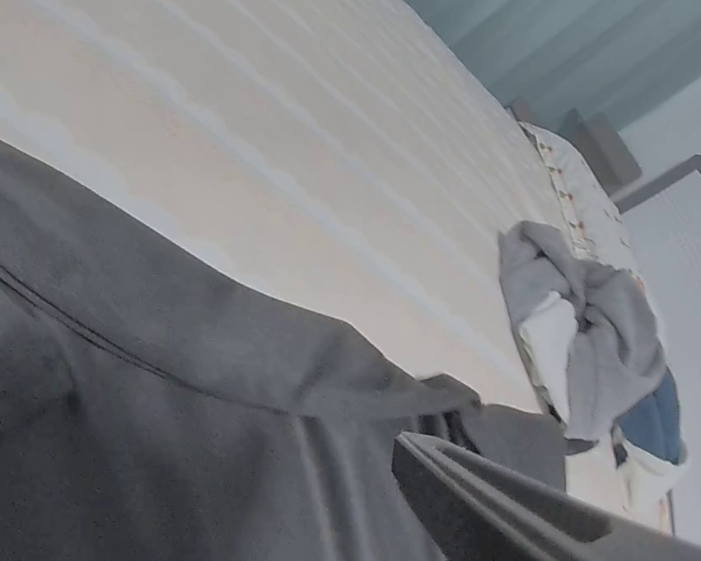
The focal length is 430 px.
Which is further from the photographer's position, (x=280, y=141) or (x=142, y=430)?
(x=280, y=141)

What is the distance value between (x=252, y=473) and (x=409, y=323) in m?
0.148

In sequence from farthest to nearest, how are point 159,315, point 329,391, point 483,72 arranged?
1. point 483,72
2. point 329,391
3. point 159,315

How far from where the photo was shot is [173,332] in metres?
0.139

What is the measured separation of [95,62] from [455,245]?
0.312 meters

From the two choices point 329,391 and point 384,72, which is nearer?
point 329,391

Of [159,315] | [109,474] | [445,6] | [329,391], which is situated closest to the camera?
[109,474]

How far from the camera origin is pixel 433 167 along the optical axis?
1.419 feet

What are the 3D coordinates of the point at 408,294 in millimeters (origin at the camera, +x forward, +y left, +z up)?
(284, -37, -9)

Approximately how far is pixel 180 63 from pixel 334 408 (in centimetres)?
19.5

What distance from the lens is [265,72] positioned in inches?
10.58

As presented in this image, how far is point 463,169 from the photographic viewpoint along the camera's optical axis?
1.697 feet

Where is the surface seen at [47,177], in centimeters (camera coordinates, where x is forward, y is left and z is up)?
(11.3, 9.7, 3.4)

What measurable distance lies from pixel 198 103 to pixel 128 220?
0.096 metres

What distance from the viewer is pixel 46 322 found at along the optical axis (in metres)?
0.104

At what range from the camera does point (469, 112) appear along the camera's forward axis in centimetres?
73.9

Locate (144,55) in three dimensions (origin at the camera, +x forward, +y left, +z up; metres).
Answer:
(0.185, 0.100, 0.118)

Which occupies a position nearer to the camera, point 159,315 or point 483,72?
point 159,315

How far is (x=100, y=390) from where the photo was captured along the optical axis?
112 millimetres

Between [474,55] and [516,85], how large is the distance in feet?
0.650

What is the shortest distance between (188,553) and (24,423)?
65mm

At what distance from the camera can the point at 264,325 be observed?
16.9 centimetres

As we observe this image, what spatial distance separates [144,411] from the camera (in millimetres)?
122
